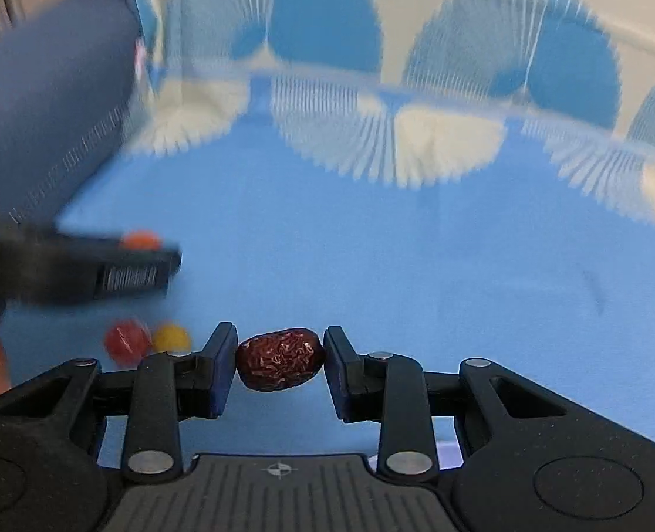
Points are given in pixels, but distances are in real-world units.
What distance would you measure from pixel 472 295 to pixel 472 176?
0.14 metres

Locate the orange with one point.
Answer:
(141, 240)

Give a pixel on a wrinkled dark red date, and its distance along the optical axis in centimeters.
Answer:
(281,358), 13.4 centimeters

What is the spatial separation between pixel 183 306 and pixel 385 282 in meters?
0.15

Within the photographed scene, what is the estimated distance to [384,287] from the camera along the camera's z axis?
320 mm

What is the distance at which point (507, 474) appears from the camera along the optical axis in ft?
0.18

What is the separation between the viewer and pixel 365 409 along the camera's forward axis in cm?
9.8

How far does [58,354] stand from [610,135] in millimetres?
620

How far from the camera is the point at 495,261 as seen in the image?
0.34m

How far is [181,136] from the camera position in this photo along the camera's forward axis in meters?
0.46

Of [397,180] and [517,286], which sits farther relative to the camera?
[397,180]

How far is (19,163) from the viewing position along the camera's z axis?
0.30 metres

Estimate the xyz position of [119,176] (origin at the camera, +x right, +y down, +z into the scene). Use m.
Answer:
(-0.209, -0.089, 0.401)

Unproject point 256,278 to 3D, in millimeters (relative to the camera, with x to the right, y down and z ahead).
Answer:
(-53, 9, 325)

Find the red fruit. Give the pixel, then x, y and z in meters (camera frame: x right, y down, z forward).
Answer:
(125, 340), at (-0.127, 0.049, 0.256)

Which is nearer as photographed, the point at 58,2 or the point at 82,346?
the point at 82,346

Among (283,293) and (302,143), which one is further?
(302,143)

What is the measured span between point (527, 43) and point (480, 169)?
0.17 meters

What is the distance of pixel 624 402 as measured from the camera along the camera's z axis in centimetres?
24.8

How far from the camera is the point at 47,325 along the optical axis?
27.8cm
